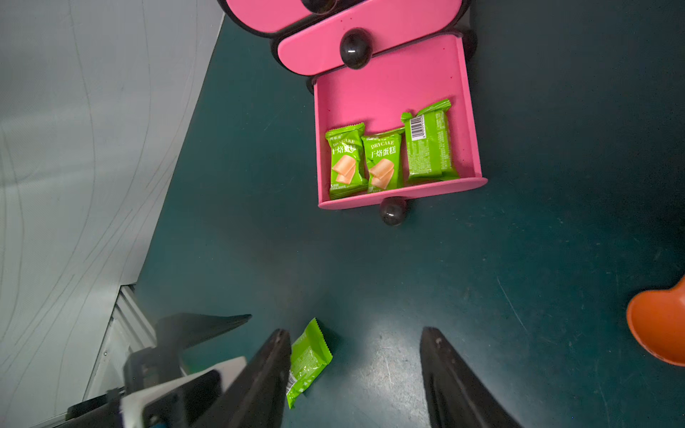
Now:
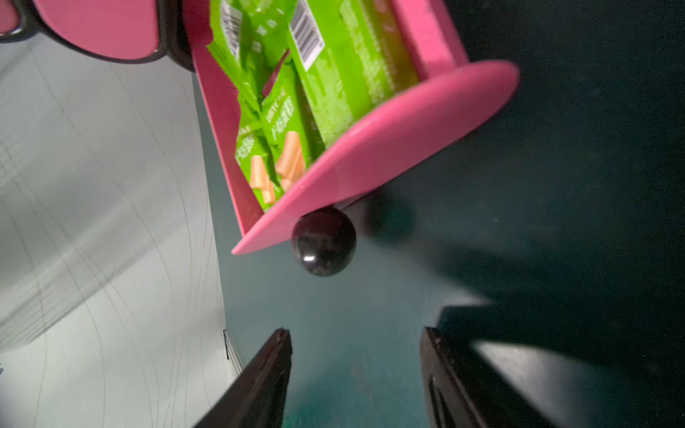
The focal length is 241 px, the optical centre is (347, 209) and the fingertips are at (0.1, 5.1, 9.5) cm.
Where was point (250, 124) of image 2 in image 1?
[354, 140]
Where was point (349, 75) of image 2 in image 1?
[434, 153]
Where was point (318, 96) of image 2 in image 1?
[414, 152]
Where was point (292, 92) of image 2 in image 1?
[397, 145]
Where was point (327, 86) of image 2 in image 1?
[421, 151]
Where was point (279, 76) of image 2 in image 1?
[393, 135]
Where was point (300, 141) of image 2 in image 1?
[393, 166]
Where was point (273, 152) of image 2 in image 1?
[367, 161]
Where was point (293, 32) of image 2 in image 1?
[411, 124]
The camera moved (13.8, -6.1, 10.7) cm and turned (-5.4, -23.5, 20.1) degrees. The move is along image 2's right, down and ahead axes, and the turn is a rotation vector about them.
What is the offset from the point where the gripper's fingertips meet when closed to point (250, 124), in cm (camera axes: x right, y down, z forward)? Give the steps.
Match in image 1: (354, 140)
Lens distortion: small
Corrected for the turn = (354, 140) rotated by (5.4, 23.5, -20.1) degrees = (427, 92)
Disparity in x = 427 − 250 = 177 px
Pixels from centre = 427 − 347 = 80 px
Depth = (focal length × move right − pixels from centre × move ahead) ÷ disparity = (241 × 13.8 − 80 × 10.7) ÷ 177 = (3325.8 − 856) ÷ 177 = 2469.8 ÷ 177 = 14.0 cm
Right of the camera ≈ -5.7 cm
Down from the camera ≈ -4.6 cm
Offset = (right, down, depth) − fingertips = (-5.7, -4.6, 14.0) − (0.1, 5.1, 9.5) = (-5.8, -9.7, 4.5) cm
Between the fingers? no
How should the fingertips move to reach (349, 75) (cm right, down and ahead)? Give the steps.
Match in image 1: (434, 153)
Lens distortion: small
Corrected for the turn = (434, 153) rotated by (5.4, 23.5, -20.1) degrees = (537, 54)
Disparity in x = 537 − 349 = 188 px
Pixels from centre = 537 − 347 = 190 px
Depth = (focal length × move right − pixels from centre × move ahead) ÷ disparity = (241 × 13.8 − 190 × 10.7) ÷ 188 = (3325.8 − 2033) ÷ 188 = 1292.8 ÷ 188 = 6.9 cm
Right of the camera ≈ 0.1 cm
Down from the camera ≈ -3.6 cm
Offset = (right, down, depth) − fingertips = (0.1, -3.6, 6.9) − (0.1, 5.1, 9.5) = (0.0, -8.7, -2.6) cm
Between the fingers? no
